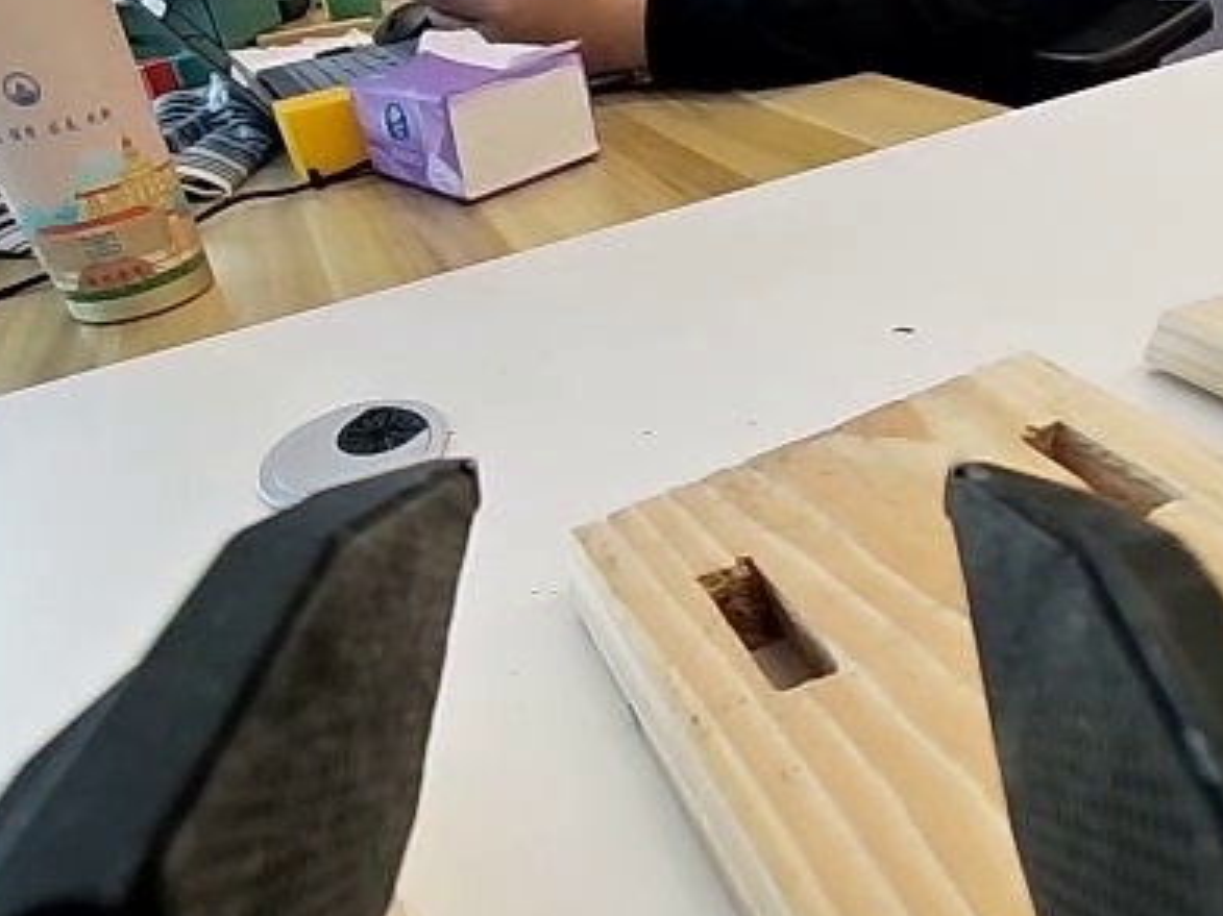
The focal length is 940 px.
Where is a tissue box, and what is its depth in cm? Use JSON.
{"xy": [458, 129], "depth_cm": 51.3}
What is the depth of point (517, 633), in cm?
22.3
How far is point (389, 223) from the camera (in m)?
0.522
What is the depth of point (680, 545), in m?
0.208
